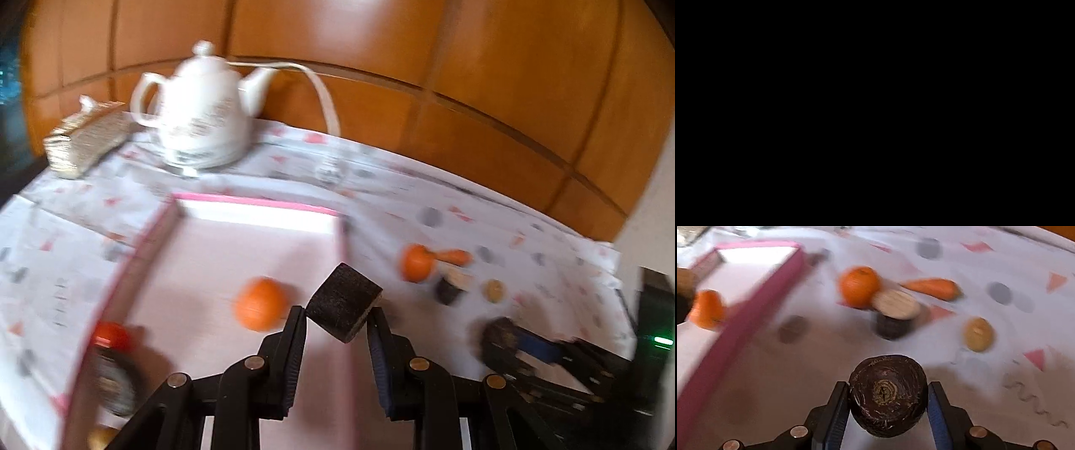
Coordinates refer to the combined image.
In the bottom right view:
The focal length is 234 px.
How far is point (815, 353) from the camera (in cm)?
18.1
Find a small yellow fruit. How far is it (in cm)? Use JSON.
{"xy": [978, 334], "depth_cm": 17.7}
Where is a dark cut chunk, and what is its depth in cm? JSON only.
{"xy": [896, 313], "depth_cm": 18.1}
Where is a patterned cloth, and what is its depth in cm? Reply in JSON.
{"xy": [1063, 344], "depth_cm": 18.8}
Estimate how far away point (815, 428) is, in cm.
7.9
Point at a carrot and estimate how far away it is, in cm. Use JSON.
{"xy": [933, 287], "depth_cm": 22.4}
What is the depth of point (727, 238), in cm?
38.0
